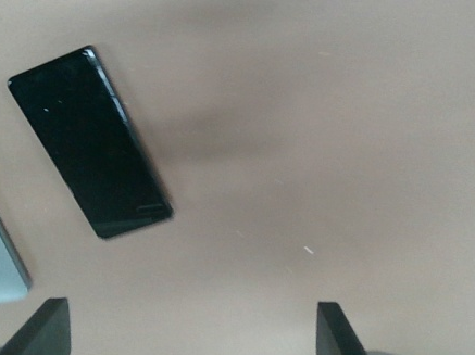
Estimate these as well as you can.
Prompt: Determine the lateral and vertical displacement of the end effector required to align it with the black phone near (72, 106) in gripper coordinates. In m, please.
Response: The alignment correction needed for the black phone near (72, 106) in the gripper's frame is 0.108 m to the left and 0.080 m up.

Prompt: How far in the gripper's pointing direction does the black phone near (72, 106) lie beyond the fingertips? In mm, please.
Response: The black phone near (72, 106) is 177 mm ahead.

